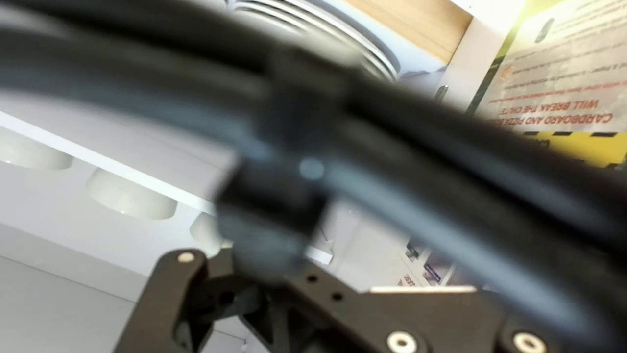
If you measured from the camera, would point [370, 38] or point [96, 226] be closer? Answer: Point [370, 38].
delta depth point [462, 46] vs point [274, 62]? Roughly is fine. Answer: 342 mm.
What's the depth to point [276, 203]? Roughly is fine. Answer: 76 mm.
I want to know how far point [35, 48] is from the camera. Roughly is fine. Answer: 66 mm.
